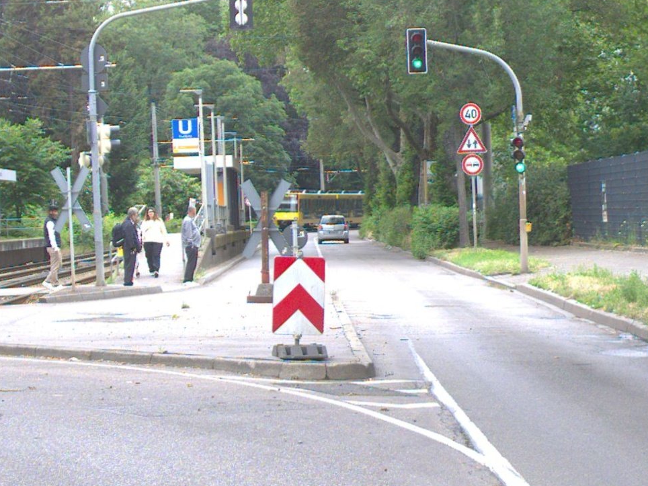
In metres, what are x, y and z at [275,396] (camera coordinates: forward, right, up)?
(19.22, -0.40, -1.27)

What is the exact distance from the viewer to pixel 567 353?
2556cm

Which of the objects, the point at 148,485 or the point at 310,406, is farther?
the point at 310,406

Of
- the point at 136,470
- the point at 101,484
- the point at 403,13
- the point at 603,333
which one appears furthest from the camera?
the point at 403,13

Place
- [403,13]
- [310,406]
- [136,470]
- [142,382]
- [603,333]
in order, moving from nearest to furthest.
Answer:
[136,470] → [310,406] → [142,382] → [603,333] → [403,13]

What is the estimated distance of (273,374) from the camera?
71.3 ft

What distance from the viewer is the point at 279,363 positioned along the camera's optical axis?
21.9 metres

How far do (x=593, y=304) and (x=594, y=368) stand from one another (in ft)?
40.9

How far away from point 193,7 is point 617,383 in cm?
2567

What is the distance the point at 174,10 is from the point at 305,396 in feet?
89.2

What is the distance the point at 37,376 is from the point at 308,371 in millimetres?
2531

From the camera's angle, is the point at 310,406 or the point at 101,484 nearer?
the point at 101,484

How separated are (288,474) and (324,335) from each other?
880cm

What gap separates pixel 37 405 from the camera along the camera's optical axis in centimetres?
1838

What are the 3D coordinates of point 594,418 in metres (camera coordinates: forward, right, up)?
(17.62, 2.07, -1.33)

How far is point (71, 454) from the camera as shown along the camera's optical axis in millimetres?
14546

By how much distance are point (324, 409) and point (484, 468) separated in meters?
4.15

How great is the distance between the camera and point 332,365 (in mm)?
21279

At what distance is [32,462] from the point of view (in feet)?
46.4

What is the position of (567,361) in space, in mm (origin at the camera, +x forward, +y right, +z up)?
(24054, 2543, -1228)

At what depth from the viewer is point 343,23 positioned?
253 ft

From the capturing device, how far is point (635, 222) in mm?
65517

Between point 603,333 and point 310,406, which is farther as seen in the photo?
point 603,333
